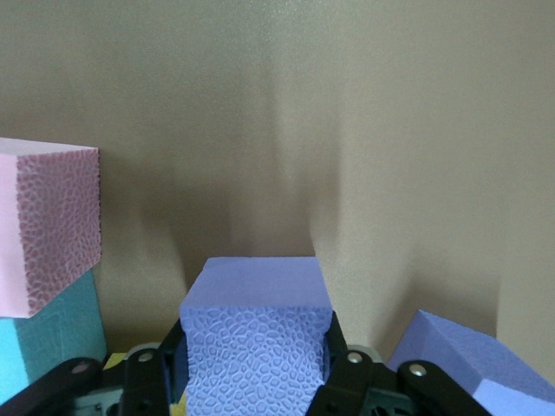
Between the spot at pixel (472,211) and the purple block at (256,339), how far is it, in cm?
14.0 cm
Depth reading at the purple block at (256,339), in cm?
13.4 cm
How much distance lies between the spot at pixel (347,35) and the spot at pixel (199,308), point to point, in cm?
14.3 cm
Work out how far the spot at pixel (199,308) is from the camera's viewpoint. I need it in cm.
13.0 cm
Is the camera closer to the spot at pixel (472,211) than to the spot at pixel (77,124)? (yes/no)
no
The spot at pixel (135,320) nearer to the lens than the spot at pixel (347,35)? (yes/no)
no
